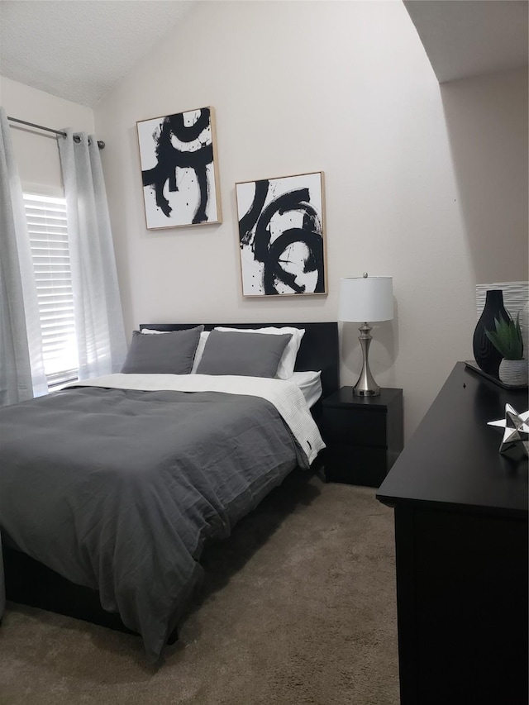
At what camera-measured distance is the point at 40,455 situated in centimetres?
218

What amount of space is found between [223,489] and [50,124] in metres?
3.14

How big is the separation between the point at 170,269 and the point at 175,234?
26 cm

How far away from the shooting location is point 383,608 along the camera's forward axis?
2.12 m

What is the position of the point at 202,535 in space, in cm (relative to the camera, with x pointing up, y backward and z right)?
(-69, -211, -23)

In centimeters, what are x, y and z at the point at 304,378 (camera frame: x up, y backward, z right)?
(-16, -351, 25)

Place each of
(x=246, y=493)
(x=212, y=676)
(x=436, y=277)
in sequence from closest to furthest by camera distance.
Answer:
(x=212, y=676), (x=246, y=493), (x=436, y=277)

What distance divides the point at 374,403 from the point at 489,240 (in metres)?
1.17

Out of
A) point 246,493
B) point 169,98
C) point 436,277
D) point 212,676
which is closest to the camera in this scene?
point 212,676

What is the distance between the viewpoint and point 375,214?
355 centimetres

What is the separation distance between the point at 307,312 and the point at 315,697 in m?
2.51

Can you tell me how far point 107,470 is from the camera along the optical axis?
2.01 m

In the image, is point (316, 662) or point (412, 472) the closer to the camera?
point (412, 472)

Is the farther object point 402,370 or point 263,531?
point 402,370

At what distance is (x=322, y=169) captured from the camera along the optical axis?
3668 millimetres

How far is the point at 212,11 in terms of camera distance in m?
3.88

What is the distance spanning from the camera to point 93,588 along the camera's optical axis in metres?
2.00

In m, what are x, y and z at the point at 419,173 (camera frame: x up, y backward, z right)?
(1.08, -3.41, 0.94)

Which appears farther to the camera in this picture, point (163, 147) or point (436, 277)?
point (163, 147)

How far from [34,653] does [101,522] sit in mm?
533

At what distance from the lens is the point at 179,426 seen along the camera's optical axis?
2.43 meters

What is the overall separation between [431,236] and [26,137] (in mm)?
2800

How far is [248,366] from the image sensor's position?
3432 millimetres
